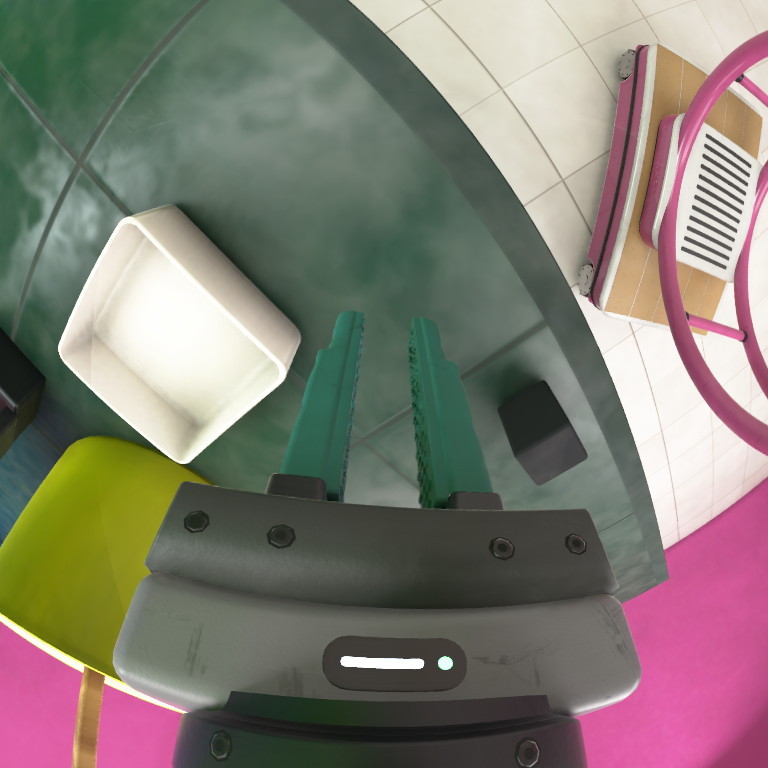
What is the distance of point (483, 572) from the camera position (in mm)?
53

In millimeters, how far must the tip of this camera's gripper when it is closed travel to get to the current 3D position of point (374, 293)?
50

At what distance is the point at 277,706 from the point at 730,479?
2.81 metres

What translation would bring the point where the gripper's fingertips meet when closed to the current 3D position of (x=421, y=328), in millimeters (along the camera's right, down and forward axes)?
(14, 1, -14)

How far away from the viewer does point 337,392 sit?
10.7 cm

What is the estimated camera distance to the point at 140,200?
17.0 cm

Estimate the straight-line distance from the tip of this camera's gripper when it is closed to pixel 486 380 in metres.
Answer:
0.10

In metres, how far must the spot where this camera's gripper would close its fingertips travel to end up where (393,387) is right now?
0.08

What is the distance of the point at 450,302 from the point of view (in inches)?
8.27

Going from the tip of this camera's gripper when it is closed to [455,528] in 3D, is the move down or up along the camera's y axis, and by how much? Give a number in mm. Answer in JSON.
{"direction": "down", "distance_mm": 49}

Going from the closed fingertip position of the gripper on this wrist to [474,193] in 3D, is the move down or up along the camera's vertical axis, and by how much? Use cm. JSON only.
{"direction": "up", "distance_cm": 7.6}

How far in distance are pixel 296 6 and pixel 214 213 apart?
0.12 m

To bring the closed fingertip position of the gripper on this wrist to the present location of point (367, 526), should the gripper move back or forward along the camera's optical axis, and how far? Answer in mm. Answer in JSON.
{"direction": "back", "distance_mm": 107}

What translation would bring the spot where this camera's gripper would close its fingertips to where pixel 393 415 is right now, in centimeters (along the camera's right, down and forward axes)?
(0.5, 4.5, 8.9)

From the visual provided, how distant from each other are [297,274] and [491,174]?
4.72 inches

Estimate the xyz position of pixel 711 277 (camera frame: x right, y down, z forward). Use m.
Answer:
(0.977, -0.318, 0.778)

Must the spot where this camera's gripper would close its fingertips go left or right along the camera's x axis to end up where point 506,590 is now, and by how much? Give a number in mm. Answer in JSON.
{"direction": "right", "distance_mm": 18}

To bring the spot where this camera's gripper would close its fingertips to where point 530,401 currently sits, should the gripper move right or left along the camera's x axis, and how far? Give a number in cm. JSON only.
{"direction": "right", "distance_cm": 9.4}

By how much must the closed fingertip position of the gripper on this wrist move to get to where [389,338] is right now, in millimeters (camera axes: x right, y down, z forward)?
(2, -4, 57)

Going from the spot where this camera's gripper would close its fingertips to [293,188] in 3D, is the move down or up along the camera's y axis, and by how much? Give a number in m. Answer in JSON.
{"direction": "up", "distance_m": 0.079}
